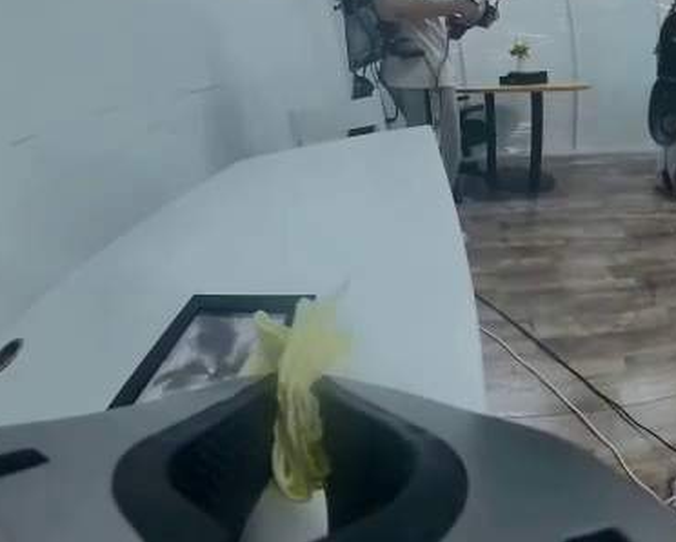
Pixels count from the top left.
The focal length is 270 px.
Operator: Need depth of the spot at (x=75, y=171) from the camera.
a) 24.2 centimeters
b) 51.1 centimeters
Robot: b
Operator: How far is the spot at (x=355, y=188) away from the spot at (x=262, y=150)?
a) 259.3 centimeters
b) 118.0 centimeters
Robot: b
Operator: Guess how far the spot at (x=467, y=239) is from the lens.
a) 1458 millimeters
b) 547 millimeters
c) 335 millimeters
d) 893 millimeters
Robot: a
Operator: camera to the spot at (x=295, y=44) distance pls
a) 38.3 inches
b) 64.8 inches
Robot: b
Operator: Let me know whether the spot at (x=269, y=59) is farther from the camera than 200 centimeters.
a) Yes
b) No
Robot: b
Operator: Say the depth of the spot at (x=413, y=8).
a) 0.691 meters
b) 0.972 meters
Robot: a
